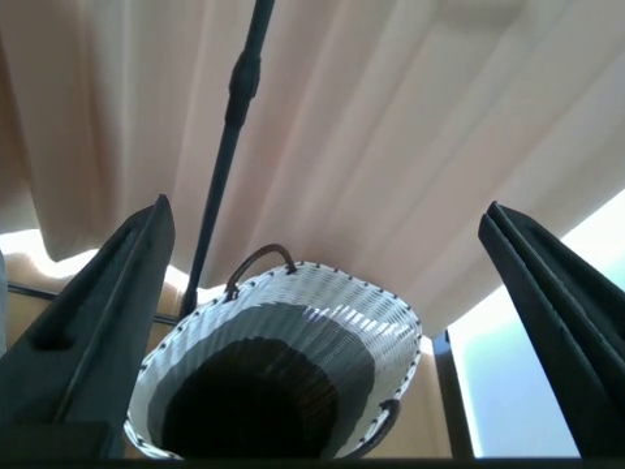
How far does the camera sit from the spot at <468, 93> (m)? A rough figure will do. Looks like 0.74 metres.
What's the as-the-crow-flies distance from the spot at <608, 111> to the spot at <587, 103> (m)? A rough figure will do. It comes to 0.04 metres.
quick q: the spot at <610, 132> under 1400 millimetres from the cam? yep
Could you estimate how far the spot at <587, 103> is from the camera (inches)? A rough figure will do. I'd estimate 29 inches.
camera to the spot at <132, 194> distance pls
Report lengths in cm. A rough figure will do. 92 centimetres or so.
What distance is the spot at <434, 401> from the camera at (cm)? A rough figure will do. Roughly 125 centimetres from the viewpoint.
